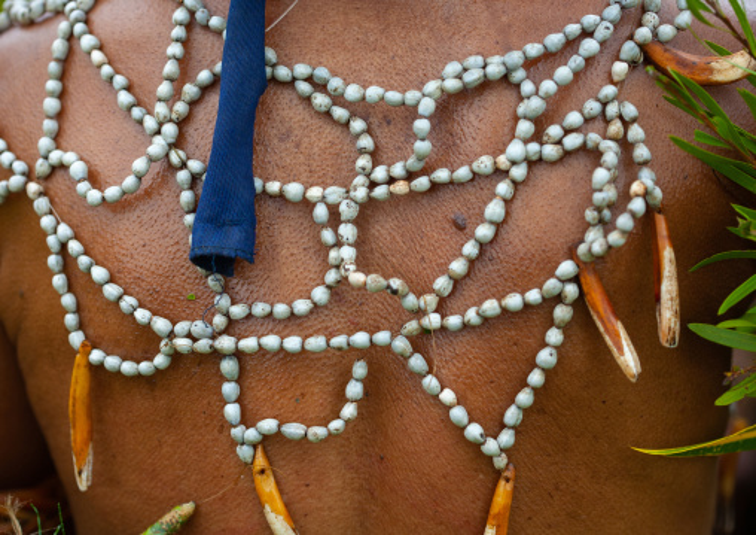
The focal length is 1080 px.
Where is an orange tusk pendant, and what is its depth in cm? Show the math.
Pixel: (82, 418)
Opposite edges: (82, 342), (82, 491)
Span in the image = 491 - 342 = 149 px
True span ≈ 7.3 cm
Depth = focal length · true span / span in the image = 1080 · 7.3 / 149 = 52.9 cm
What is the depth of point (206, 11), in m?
0.528
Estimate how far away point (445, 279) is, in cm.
49.3
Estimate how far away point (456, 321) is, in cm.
49.4
